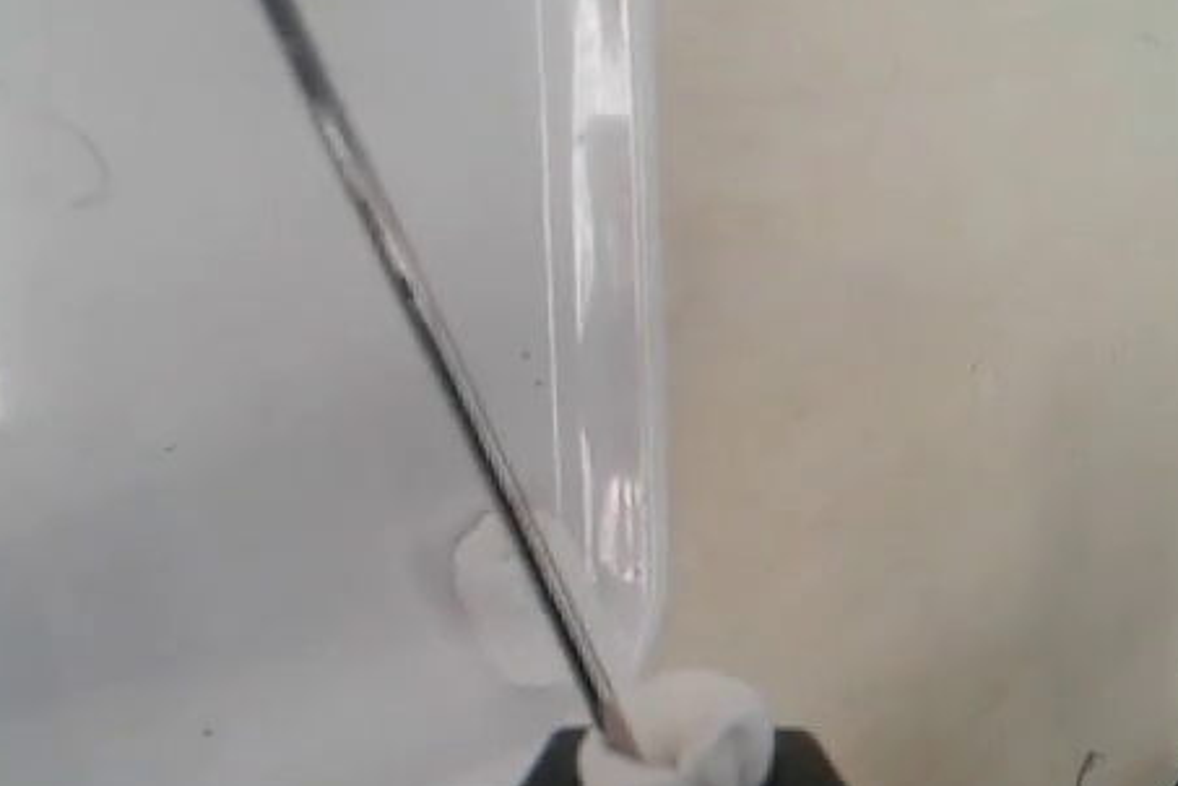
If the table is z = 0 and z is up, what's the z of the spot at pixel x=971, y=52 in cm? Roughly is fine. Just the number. 0
